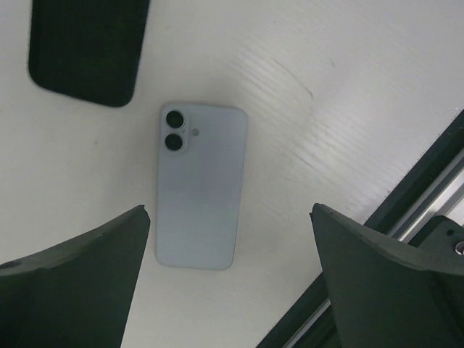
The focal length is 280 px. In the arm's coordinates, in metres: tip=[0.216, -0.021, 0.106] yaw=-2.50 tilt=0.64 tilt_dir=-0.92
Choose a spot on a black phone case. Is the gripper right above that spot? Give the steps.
Black phone case: pixel (85, 45)
Where the gripper would land: (232, 173)
Error right in the image ≈ -0.106 m
Error up in the image ≈ 0.099 m
Image right, in the arm's axes = (cos(yaw), sin(yaw)) = (cos(-2.50), sin(-2.50)) = (-0.801, -0.598)
Image up, in the arm's axes = (-sin(yaw), cos(yaw)) = (0.598, -0.801)
Move = error right × image right + error up × image up = -0.106 × (-0.801, -0.598) + 0.099 × (0.598, -0.801) = (0.144, -0.016) m
Target = tip + move = (0.216, -0.021) + (0.144, -0.016) = (0.360, -0.037) m
Length of the move = √(0.144² + (-0.016)²) = 0.145 m
Lined up (within 0.02 m)? 0.145 ≥ 0.02, so no
